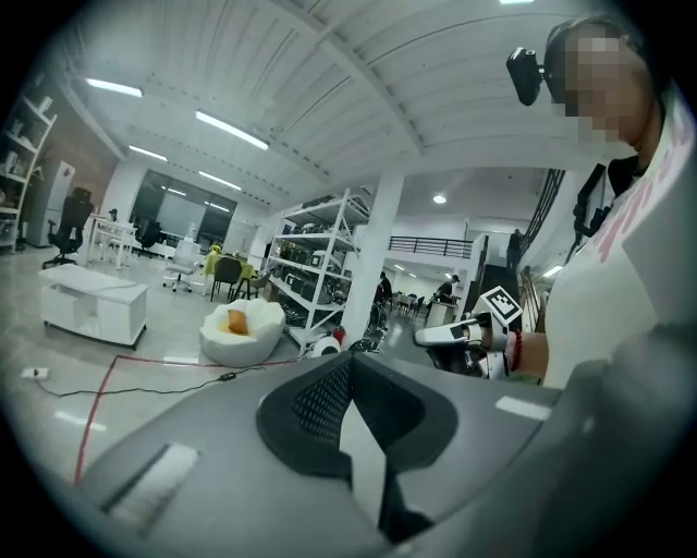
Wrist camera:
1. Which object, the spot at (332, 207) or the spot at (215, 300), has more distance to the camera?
The spot at (215, 300).
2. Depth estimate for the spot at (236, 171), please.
3.31 meters.
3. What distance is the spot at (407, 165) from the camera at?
1.87 meters.
